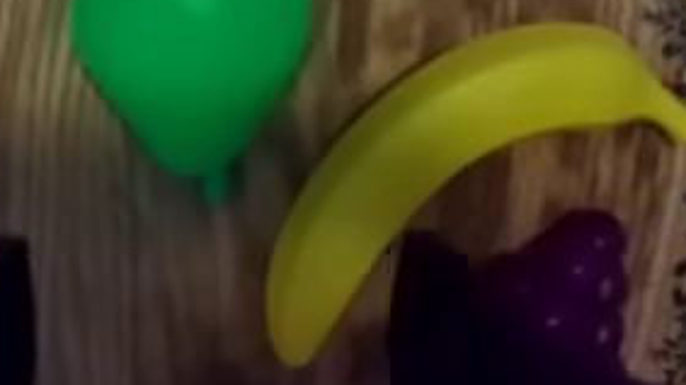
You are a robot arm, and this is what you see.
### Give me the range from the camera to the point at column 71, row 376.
12.4 inches

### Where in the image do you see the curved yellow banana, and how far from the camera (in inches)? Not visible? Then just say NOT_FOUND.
column 452, row 156, 11.0 inches

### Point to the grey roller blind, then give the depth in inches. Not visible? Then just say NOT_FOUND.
NOT_FOUND

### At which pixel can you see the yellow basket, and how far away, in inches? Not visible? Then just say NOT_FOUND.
NOT_FOUND

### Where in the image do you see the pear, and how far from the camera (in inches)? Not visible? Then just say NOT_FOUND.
column 195, row 23, 9.7 inches

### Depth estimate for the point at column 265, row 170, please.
12.3 inches

